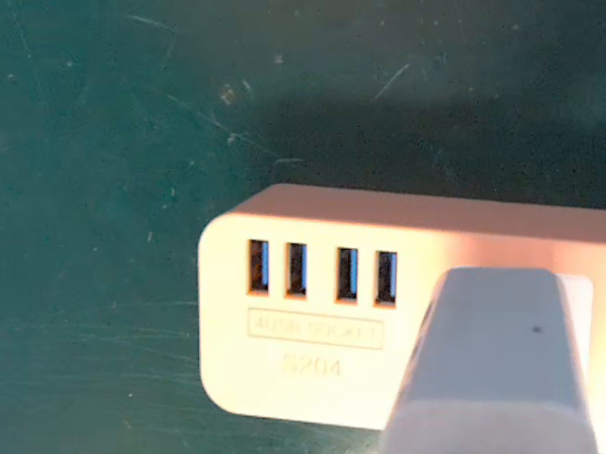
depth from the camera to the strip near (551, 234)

5.4 inches.

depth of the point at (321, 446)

7.9 inches.

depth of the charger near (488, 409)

3.0 inches.

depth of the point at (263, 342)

6.4 inches.

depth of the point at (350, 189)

7.1 inches.

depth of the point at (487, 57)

6.3 inches.

